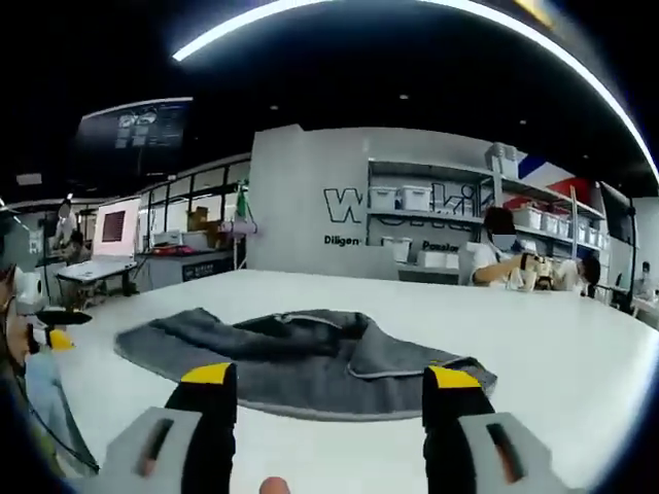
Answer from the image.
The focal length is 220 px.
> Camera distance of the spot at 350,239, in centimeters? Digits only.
279
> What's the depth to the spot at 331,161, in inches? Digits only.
106
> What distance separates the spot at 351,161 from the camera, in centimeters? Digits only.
265
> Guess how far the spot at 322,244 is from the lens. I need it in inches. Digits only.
113
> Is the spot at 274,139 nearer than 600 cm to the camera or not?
yes
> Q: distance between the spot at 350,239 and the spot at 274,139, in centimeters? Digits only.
186
